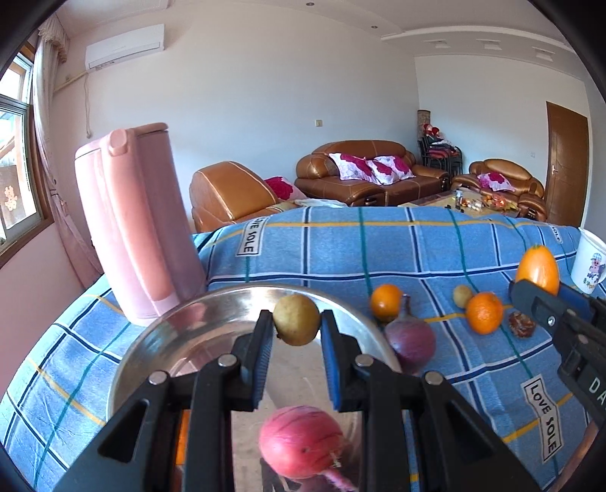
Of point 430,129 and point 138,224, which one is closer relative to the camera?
point 138,224

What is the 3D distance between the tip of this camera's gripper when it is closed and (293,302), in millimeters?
23

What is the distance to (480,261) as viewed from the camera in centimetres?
26.9

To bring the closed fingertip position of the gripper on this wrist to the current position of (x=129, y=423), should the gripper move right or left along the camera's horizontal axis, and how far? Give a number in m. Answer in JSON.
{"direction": "left", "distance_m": 0.049}

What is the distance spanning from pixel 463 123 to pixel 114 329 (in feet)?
15.234

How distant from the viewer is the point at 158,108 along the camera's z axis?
1.525 metres

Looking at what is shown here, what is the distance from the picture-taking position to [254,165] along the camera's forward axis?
229.6 cm

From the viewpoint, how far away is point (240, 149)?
2.148m

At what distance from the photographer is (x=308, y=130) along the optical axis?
2.438 metres

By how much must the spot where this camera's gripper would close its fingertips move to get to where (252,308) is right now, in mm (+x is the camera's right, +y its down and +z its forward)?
(-46, 17, 105)

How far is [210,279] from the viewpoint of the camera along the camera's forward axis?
31.4cm

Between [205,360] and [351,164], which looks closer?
[205,360]

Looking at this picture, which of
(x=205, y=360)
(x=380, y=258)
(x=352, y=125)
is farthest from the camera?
(x=352, y=125)

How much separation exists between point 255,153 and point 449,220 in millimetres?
2313

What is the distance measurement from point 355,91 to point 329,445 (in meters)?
3.504

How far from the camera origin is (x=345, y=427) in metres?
0.135

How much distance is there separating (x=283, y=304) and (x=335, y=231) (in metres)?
0.218

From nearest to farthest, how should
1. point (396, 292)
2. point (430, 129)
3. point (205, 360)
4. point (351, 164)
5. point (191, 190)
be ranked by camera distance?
point (205, 360) < point (396, 292) < point (191, 190) < point (351, 164) < point (430, 129)

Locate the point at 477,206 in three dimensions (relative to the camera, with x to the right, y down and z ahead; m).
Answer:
(1.442, -0.415, 1.391)

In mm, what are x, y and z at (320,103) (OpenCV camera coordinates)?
(302, -1901, 2362)

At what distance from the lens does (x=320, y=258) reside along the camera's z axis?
305 millimetres

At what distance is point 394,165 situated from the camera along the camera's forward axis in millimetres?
2519

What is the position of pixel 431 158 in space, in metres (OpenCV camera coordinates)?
(2.250, -1.669, 3.117)

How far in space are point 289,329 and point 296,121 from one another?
2735 millimetres

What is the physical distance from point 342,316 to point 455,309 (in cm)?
14.7

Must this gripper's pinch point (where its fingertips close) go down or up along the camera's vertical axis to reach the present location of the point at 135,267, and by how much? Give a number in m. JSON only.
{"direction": "up", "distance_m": 0.028}

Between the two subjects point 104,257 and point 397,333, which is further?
point 104,257
